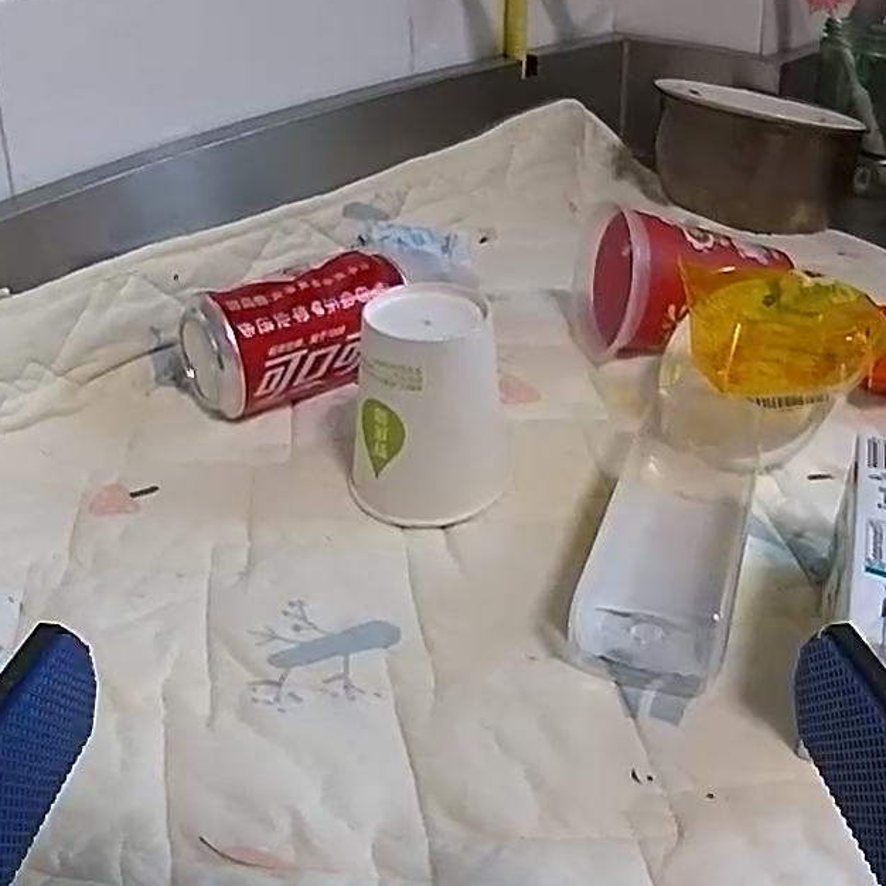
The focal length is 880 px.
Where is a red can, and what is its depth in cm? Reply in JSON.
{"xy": [282, 337], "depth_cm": 40.8}
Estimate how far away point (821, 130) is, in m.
0.604
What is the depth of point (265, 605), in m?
0.323
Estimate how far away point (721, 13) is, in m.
0.773
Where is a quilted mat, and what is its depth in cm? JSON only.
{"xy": [438, 818], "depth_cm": 24.2}
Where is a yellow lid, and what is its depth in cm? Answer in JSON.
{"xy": [784, 337], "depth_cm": 35.8}
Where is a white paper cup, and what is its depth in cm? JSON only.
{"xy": [430, 408], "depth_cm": 34.2}
